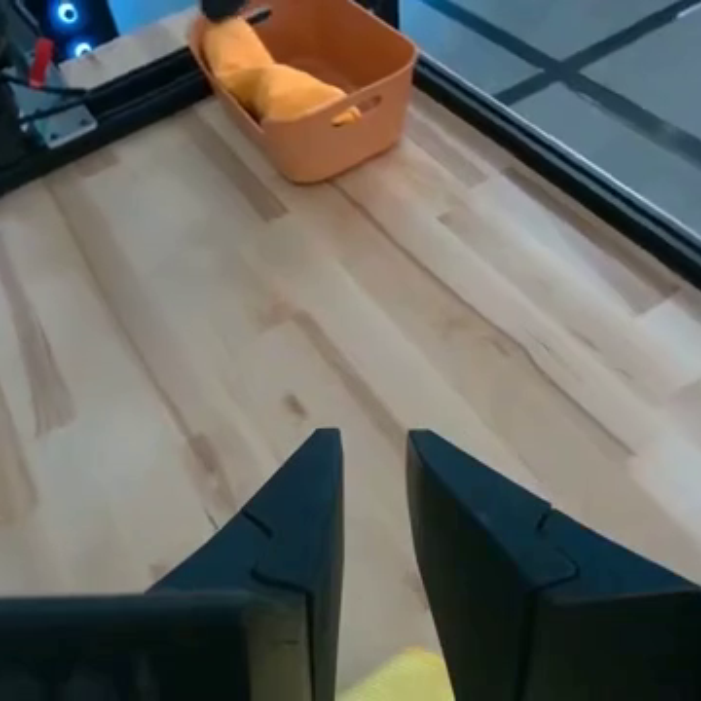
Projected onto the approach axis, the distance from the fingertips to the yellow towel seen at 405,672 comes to 14.8 cm.
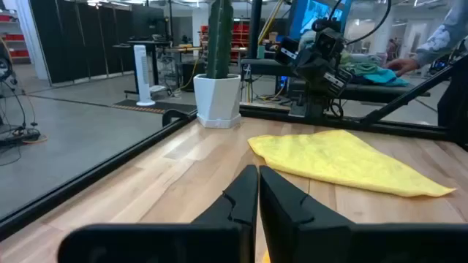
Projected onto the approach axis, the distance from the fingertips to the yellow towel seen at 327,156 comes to 35.3 cm.
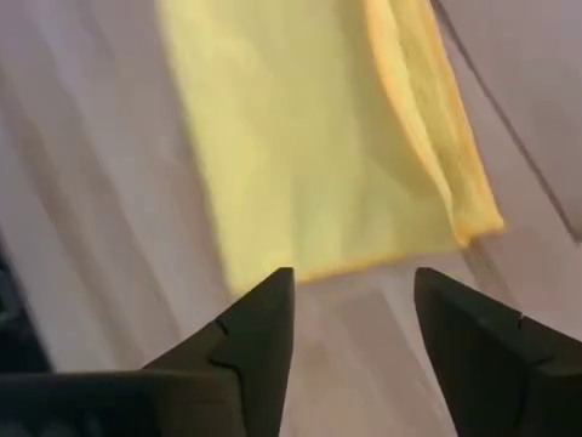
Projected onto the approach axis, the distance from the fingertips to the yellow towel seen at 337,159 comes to 10.2 cm.
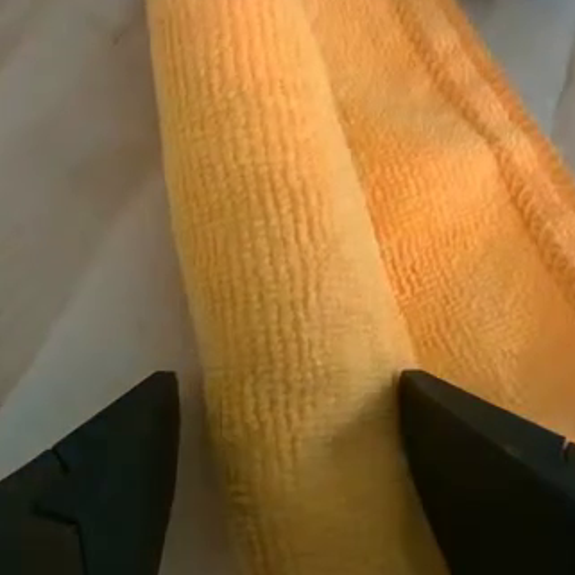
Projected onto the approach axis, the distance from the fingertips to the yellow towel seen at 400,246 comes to 3.0 cm.
